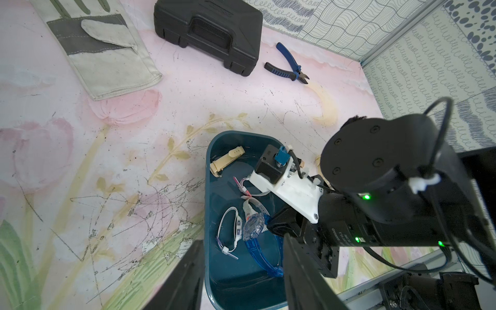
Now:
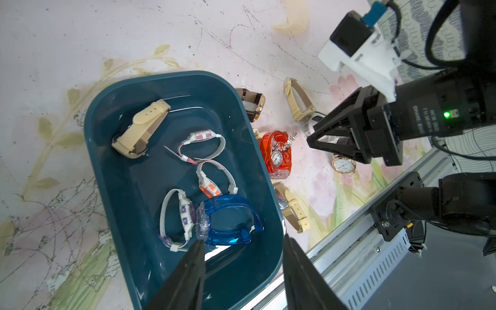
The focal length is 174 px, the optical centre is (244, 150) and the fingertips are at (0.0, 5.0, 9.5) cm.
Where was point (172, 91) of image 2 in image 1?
[246, 143]
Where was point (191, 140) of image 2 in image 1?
[252, 177]
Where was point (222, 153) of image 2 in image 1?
[265, 195]
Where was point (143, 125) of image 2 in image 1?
[230, 158]
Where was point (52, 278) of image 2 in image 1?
[146, 242]
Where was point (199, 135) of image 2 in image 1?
[257, 176]
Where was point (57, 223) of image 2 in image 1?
[160, 205]
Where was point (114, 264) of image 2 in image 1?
[183, 248]
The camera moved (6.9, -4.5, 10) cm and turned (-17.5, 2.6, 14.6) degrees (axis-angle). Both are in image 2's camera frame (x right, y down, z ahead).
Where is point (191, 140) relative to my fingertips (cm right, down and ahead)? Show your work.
Same point in image 1: (252, 177)
Lens distortion: small
With the camera's turn undone = (252, 177) rotated by (17.5, -2.6, -14.6) degrees = (244, 122)
Disparity in x = 244 − 191 = 53 px
Pixels from centre = 244 − 244 = 0 px
Depth = (focal length × move right − pixels from centre × move ahead) ÷ disparity = (174 × 6.9 − 0 × 10) ÷ 53 = (1200.6 − 0) ÷ 53 = 1200.6 ÷ 53 = 22.7 cm
Right of the camera = (x − centre x) × depth ÷ focal length = (191 − 244) × 22.7 ÷ 174 = -6.9 cm
Down from the camera = (y − centre y) × depth ÷ focal length = (140 − 150) × 22.7 ÷ 174 = -1.3 cm
From the fingertips = (right, down, depth) − fingertips = (-6.9, -1.3, 22.7) − (0.0, 5.0, 9.5) = (-6.9, -6.3, 13.2) cm
Would closing now pinch that exact spot? no
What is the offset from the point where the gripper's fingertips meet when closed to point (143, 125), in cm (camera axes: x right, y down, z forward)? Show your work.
Same point in image 1: (230, 158)
Lens distortion: small
With the camera's turn undone = (230, 158) rotated by (17.5, -2.6, -14.6) degrees = (217, 109)
Disparity in x = 217 − 143 = 74 px
Pixels from centre = 217 − 244 = -27 px
Depth = (focal length × move right − pixels from centre × move ahead) ÷ disparity = (174 × 6.9 − (-27) × 10) ÷ 74 = (1200.6 − (-270)) ÷ 74 = 1470.6 ÷ 74 = 19.9 cm
Right of the camera ≈ -11.6 cm
Down from the camera ≈ -2.7 cm
From the fingertips = (right, down, depth) − fingertips = (-11.6, -2.7, 19.9) − (0.0, 5.0, 9.5) = (-11.6, -7.7, 10.4) cm
Would closing now pinch that exact spot? no
